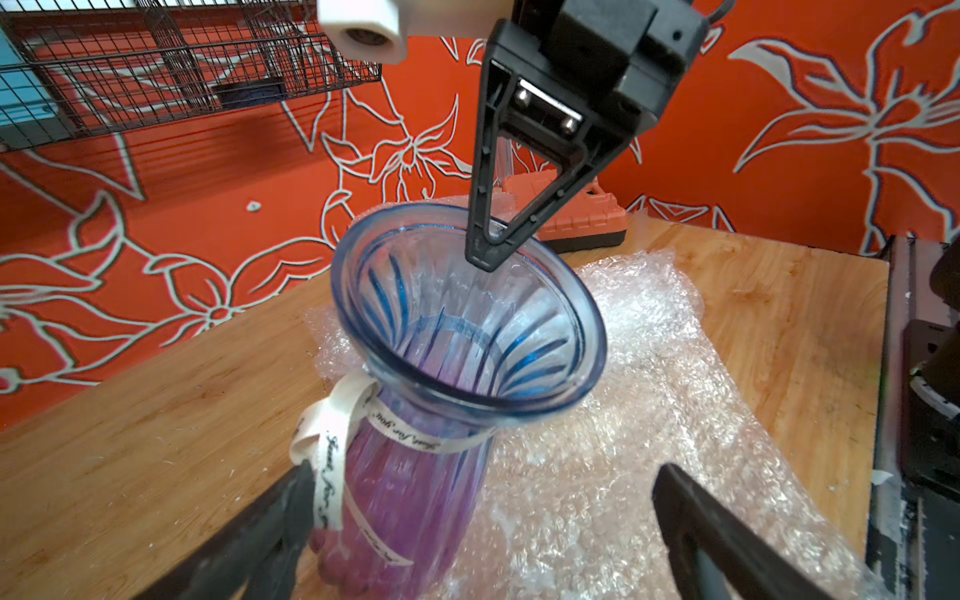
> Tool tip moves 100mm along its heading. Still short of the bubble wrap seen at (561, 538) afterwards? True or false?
false
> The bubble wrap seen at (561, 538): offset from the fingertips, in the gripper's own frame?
54mm to the right, 165mm down, 75mm forward
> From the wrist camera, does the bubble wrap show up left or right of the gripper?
right
